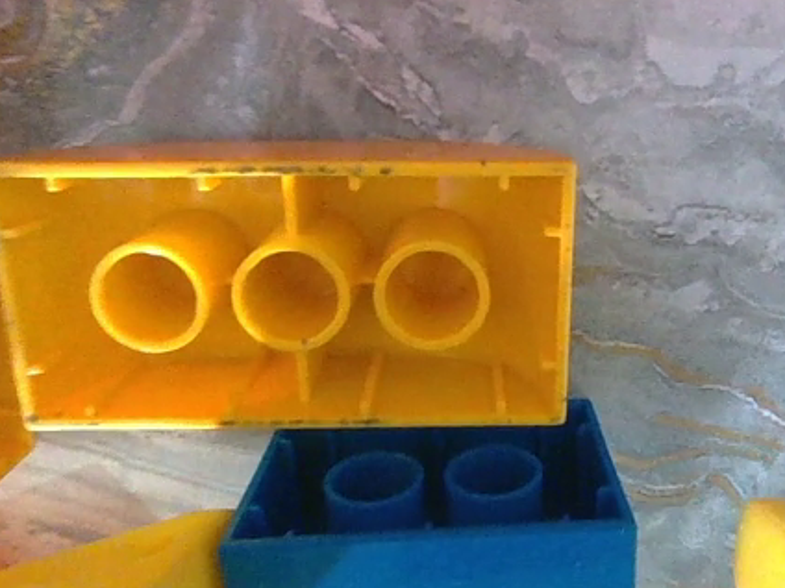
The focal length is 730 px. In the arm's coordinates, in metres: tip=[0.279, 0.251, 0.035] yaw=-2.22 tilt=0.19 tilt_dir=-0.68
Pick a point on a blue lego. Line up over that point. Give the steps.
Blue lego: at (430, 553)
Where the gripper would land: (493, 542)
Error right in the image ~ -0.007 m
Error up in the image ~ 0.006 m
Image right, in the arm's axes = (cos(yaw), sin(yaw)) = (cos(-2.22), sin(-2.22)) = (-0.605, -0.797)
Image up, in the arm's axes = (-sin(yaw), cos(yaw)) = (0.797, -0.605)
Move = error right * image right + error up * image up = -0.007 * (-0.605, -0.797) + 0.006 * (0.797, -0.605) = (0.009, 0.002) m
New position = tip + move = (0.279, 0.251) + (0.009, 0.002) = (0.288, 0.253) m
Distance to move = sqrt(0.009**2 + 0.002**2) = 0.009 m
Lined up before the move (within 0.02 m)? 0.009 < 0.02, so yes
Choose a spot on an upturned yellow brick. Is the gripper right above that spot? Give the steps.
Upturned yellow brick: at (282, 289)
Where the gripper would land: (493, 542)
Error right in the image ~ -0.025 m
Error up in the image ~ 0.033 m
Image right, in the arm's axes = (cos(yaw), sin(yaw)) = (cos(-2.22), sin(-2.22)) = (-0.605, -0.797)
Image up, in the arm's axes = (-sin(yaw), cos(yaw)) = (0.797, -0.605)
Move = error right * image right + error up * image up = -0.025 * (-0.605, -0.797) + 0.033 * (0.797, -0.605) = (0.041, 0.000) m
New position = tip + move = (0.279, 0.251) + (0.041, 0.000) = (0.320, 0.251) m
Distance to move = sqrt(0.041**2 + 0.000**2) = 0.041 m
Lined up (within 0.02 m)? 0.041 >= 0.02, so no
